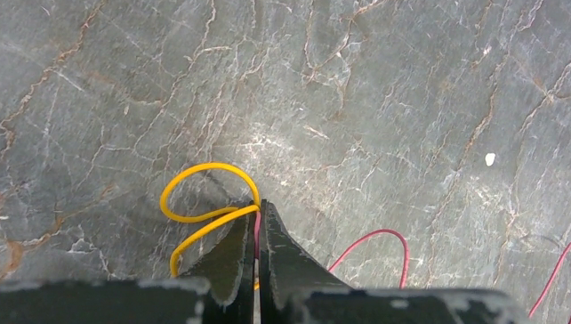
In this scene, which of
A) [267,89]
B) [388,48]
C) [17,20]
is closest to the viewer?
[17,20]

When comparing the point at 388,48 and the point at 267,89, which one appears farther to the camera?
the point at 388,48

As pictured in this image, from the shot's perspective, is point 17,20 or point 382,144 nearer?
point 17,20

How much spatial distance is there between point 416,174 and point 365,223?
3.6cm

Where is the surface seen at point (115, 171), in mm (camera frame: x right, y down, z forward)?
(-60, 3, 132)

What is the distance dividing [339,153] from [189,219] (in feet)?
0.228

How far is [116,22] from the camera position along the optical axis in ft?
0.428

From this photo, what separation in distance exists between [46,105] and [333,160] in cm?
11.1

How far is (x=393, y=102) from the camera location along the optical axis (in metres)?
0.179

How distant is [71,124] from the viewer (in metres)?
0.126

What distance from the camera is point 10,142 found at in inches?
4.68

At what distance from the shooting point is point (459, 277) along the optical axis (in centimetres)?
19.9

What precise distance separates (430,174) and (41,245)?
16.7cm

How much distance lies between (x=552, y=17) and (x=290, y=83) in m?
0.166

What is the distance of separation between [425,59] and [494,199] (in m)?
0.084

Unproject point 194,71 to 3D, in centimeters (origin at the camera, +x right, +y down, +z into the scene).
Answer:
(-3.4, -3.4, 14.2)

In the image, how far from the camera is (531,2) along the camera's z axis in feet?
0.699

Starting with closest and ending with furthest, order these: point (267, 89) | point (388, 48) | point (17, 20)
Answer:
point (17, 20), point (267, 89), point (388, 48)

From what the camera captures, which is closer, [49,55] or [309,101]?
[49,55]

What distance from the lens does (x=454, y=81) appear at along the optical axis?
0.193 m

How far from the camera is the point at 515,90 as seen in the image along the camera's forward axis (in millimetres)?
210

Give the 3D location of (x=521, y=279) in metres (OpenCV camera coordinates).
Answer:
(0.130, 0.065, 0.218)

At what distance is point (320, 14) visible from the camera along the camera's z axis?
162mm
